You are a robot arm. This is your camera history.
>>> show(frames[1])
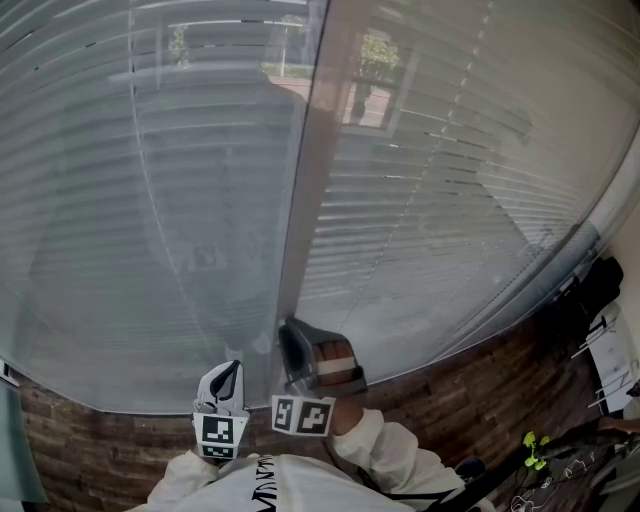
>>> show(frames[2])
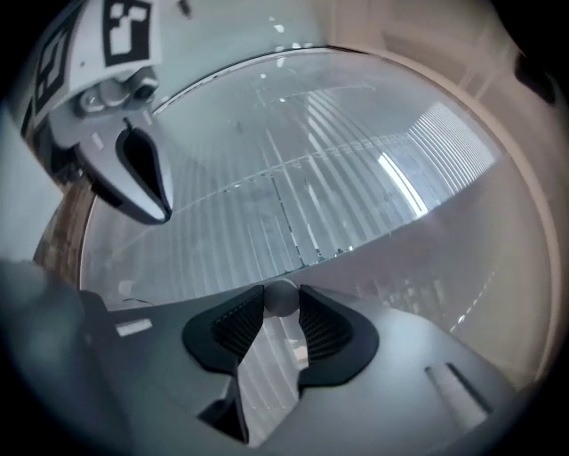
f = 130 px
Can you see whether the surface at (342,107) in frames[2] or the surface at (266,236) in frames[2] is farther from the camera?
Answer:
The surface at (342,107) in frames[2] is the more distant one.
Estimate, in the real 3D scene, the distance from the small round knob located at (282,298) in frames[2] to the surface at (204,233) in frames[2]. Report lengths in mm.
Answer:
Close to 135 millimetres.
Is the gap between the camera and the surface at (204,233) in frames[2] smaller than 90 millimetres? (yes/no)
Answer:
No
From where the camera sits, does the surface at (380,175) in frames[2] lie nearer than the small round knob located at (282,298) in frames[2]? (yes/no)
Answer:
No
